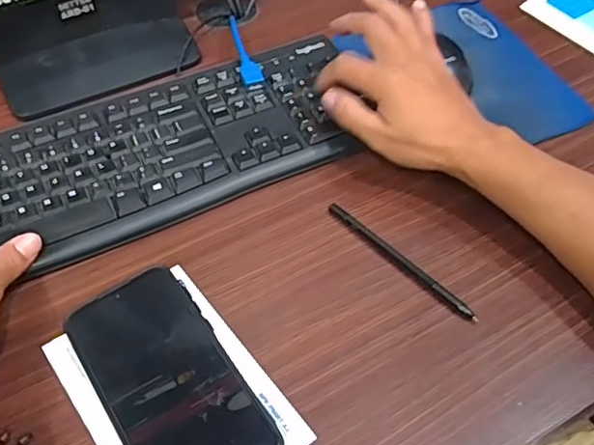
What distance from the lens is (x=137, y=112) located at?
49.5 centimetres

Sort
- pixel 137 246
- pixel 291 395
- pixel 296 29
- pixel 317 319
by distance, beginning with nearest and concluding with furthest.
pixel 291 395, pixel 317 319, pixel 137 246, pixel 296 29

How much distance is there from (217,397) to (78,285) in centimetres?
14.9

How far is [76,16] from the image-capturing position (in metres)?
0.579

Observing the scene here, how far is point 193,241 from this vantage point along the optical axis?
0.428m

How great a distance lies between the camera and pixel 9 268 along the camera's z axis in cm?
38.2

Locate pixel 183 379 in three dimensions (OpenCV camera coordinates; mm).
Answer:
(-71, 99, 345)

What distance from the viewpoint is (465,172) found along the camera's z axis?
40.7 centimetres

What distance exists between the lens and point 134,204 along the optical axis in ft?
1.420

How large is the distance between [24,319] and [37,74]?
0.270 meters

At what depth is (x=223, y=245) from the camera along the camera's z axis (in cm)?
42.8

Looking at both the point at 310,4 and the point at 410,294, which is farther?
the point at 310,4

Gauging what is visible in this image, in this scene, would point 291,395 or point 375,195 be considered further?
point 375,195

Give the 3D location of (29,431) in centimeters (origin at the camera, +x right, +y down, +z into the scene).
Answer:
(-16.6, 13.0, 34.1)

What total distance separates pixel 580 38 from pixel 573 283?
1.024ft

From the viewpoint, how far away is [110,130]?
0.481 m

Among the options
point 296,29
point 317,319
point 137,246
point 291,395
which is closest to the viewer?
point 291,395

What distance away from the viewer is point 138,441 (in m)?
0.322

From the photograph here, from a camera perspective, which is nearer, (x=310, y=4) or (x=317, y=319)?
(x=317, y=319)

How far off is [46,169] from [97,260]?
0.301 feet

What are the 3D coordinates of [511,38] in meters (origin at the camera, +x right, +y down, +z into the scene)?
(0.218, -0.187, 0.571)

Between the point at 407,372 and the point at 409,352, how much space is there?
14mm

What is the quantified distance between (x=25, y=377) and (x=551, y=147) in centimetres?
45.5
